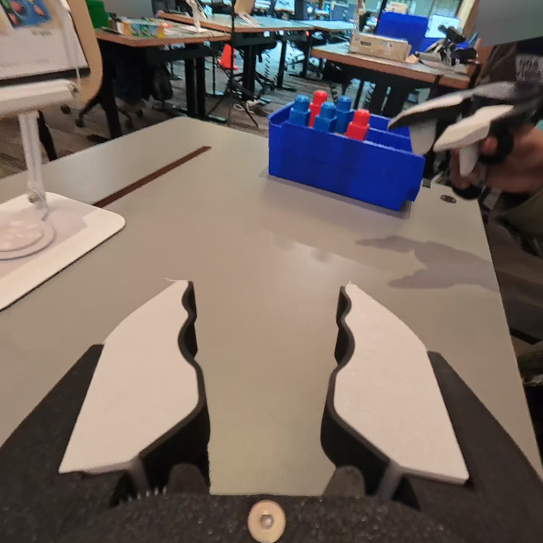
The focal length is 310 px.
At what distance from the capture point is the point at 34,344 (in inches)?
11.03

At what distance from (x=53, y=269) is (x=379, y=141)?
0.675 meters

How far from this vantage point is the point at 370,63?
1.597 m

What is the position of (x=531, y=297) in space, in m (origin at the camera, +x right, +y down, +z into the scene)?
(1.444, 0.160, 1.731)

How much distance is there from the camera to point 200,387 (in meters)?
0.074

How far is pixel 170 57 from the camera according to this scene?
94.63 inches

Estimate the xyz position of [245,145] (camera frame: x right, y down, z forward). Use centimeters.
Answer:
(-6.2, -28.8, 77.4)

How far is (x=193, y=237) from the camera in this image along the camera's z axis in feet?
1.469

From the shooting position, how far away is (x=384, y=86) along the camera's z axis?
5.577 ft

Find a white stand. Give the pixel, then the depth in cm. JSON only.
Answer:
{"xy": [16, 246], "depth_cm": 36.7}

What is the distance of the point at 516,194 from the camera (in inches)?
16.28

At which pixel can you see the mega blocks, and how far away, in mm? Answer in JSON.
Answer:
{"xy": [331, 113], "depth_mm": 576}

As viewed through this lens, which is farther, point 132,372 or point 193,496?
point 132,372

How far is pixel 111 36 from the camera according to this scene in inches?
79.92

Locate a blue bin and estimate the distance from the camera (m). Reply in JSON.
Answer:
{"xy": [345, 170], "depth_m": 0.594}

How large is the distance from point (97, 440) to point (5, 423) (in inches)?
9.71

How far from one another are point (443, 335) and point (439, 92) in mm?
1687

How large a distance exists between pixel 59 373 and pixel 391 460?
29.6 cm
